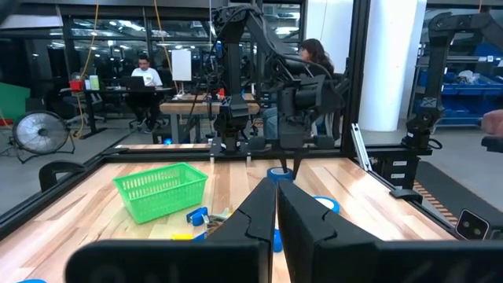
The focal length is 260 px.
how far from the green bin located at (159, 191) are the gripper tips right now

14.8 inches

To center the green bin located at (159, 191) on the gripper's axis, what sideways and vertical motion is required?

6.8 inches to the left / 6.7 inches down

